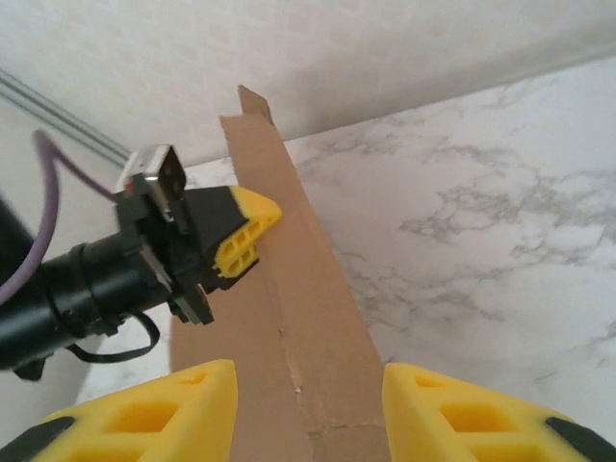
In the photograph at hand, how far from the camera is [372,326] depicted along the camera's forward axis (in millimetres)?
381

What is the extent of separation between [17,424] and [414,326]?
676mm

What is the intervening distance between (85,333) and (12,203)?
0.559m

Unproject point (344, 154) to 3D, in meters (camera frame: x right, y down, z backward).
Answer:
(0.049, -0.109, -0.516)

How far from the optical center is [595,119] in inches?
13.39

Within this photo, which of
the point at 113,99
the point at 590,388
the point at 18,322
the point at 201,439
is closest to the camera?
the point at 201,439

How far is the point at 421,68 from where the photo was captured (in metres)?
0.441

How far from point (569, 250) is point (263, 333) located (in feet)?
1.052

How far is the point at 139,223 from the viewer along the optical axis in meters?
0.222

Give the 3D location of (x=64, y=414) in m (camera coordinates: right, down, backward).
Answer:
(-0.043, 0.032, -0.066)

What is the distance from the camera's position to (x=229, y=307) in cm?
50.3

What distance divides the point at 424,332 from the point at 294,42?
351 millimetres

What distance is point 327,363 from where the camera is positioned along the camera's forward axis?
19.7 centimetres

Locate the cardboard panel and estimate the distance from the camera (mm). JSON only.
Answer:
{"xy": [298, 327], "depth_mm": 213}

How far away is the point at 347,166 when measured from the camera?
1.645 feet

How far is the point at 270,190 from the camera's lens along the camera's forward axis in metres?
0.296

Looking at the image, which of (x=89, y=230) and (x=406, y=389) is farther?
(x=89, y=230)

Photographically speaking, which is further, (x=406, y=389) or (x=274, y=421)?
(x=274, y=421)
